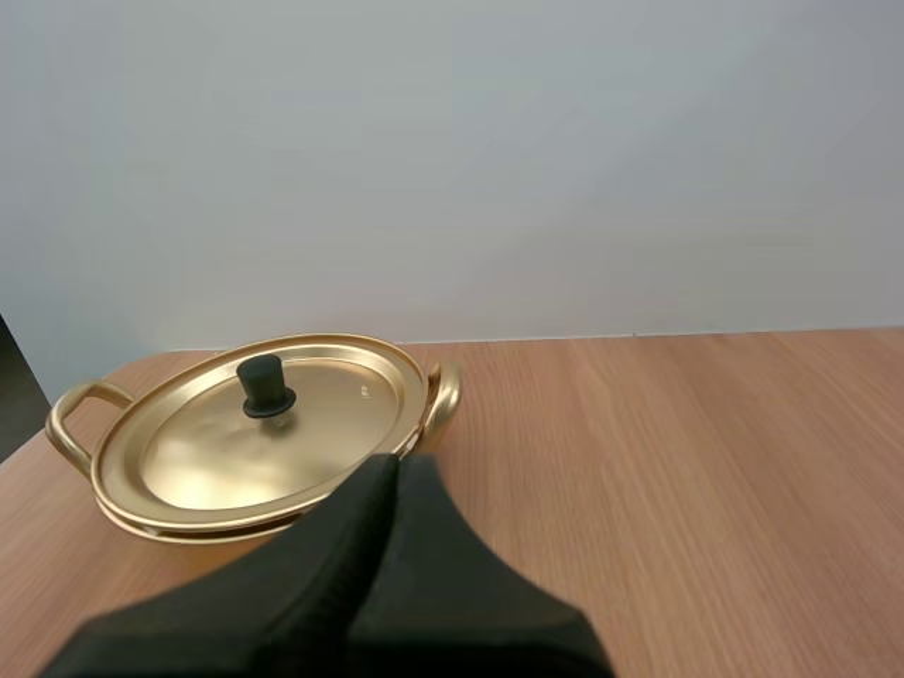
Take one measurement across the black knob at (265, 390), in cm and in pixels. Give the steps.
True size ≈ 3.1 cm
Opposite edges: (254, 356), (274, 415)
Size in pixels = sqrt((274 - 254)^2 + (415 - 356)^2) = 62 px
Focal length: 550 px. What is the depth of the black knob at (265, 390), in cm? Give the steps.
Distance from the camera = focal length * true size / size in pixels = 550 * 3.1 / 62 = 27.5 cm
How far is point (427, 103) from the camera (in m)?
0.41
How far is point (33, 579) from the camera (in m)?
0.29
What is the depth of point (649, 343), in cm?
48.3
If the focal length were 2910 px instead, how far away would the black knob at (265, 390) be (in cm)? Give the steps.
Distance from the camera = focal length * true size / size in pixels = 2910 * 3.1 / 62 = 145.5 cm
